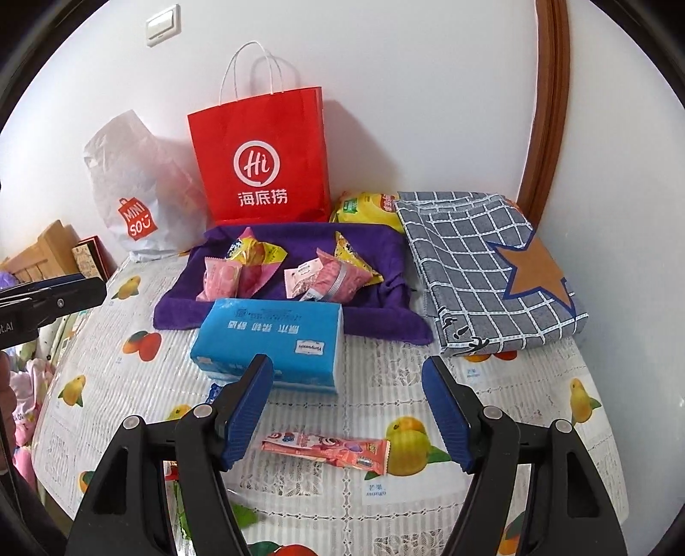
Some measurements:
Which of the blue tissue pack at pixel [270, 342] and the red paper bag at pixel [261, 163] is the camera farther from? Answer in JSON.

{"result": "red paper bag"}

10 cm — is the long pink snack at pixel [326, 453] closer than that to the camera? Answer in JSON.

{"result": false}

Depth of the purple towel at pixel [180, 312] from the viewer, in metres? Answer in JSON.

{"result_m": 0.312}

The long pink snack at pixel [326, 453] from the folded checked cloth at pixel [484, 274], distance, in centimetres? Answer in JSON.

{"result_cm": 32.6}

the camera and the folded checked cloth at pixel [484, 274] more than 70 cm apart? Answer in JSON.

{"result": false}

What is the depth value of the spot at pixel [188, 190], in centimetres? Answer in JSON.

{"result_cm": 42.6}

